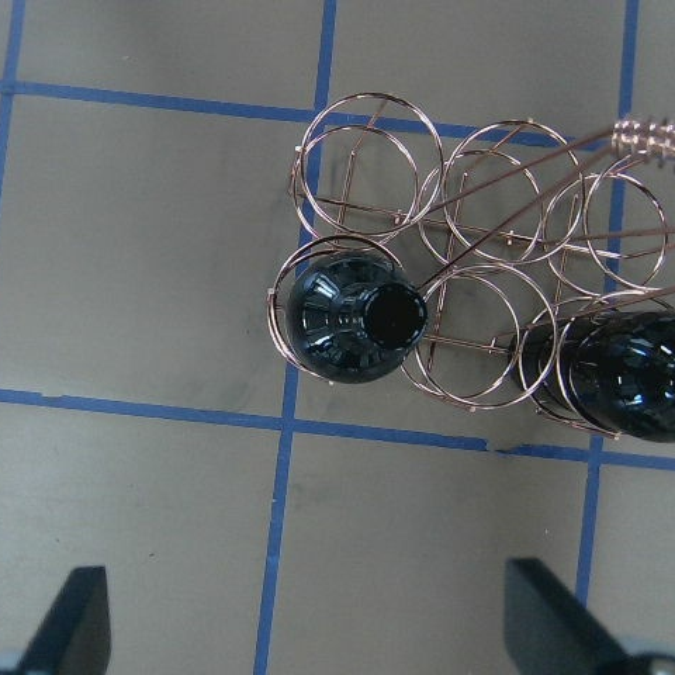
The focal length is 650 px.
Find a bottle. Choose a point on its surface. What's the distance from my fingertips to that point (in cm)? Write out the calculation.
Where the fingertips would meet: at (302, 577), depth ≈ 16.0 cm
Bottle: at (357, 317), depth ≈ 24.9 cm
Forward = object depth - fingertip depth = 24.9 - 16.0 = 8.9 cm
Right of the fingertips ≈ 2.7 cm
Down from the fingertips ≈ -6.6 cm
Straight-line distance = √(forward² + right² + down²) = √(8.9² + 2.7² + (-6.6)²) = 11.4 cm
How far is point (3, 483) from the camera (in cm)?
49.8
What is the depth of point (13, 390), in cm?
50.0
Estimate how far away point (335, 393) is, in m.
0.499
